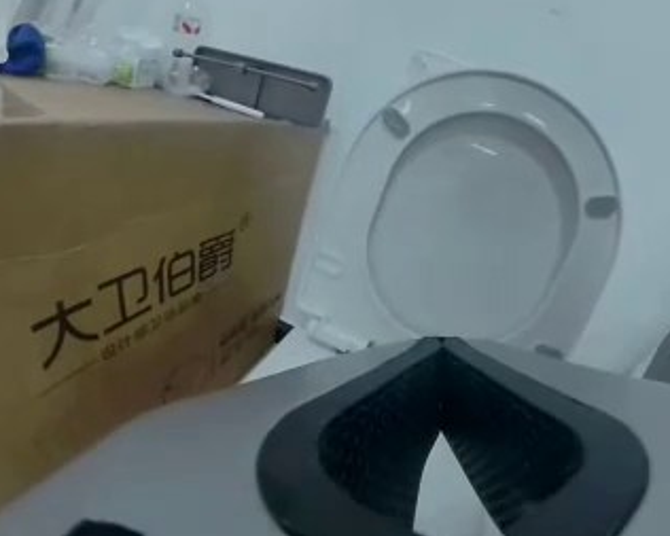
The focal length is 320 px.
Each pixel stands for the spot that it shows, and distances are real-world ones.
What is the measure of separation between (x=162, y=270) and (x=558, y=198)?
528 millimetres

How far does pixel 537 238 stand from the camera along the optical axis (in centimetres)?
32.8

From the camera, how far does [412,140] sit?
0.344m

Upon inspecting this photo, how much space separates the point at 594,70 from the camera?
405 millimetres

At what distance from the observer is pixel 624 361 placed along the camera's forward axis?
2.055 feet

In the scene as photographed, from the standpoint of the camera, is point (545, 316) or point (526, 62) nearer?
point (545, 316)

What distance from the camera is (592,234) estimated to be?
29.0cm

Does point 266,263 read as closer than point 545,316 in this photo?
No

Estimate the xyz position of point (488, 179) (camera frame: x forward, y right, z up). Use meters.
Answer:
(0.332, 0.176, 0.100)

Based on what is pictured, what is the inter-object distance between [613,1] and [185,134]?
2.645 feet

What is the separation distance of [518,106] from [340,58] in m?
0.460

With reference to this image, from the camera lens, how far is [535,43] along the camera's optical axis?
432 millimetres

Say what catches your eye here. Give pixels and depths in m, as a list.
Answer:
- lid [478, 219]: 0.351 m

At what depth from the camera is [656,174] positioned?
43.3 centimetres

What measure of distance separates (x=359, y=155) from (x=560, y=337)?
13.31 inches

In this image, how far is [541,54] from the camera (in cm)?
43.6

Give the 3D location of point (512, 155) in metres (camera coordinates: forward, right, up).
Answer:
(0.313, 0.201, 0.125)

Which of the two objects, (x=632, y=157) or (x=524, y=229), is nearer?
(x=524, y=229)
